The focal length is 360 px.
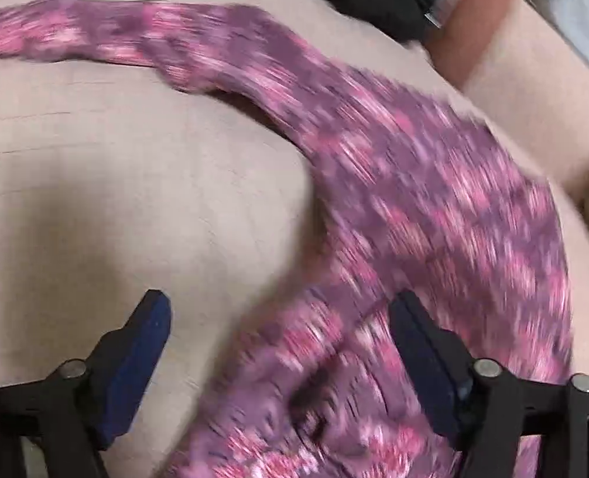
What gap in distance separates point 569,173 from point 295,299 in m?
0.659

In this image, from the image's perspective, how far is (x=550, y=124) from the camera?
52.0 centimetres

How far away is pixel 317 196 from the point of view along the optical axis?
11.24 inches

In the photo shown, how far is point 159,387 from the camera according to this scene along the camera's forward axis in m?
0.178

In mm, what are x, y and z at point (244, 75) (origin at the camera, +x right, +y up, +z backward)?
(-43, 142, -286)

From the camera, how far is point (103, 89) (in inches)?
9.65

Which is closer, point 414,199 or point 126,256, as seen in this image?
point 126,256

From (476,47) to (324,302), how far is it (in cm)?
53.8

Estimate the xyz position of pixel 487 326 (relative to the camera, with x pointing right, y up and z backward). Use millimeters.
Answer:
(185, -89, -304)

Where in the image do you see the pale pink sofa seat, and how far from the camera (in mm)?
(50, 168), 200 mm

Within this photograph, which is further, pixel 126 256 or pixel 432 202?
pixel 432 202

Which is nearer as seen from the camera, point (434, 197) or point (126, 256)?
point (126, 256)

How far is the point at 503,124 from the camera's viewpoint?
55.3 centimetres

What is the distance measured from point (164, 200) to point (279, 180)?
92 millimetres

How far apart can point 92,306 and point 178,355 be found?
0.057 metres

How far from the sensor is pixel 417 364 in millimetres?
92

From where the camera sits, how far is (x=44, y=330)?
16.2 centimetres

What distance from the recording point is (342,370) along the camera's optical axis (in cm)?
21.8
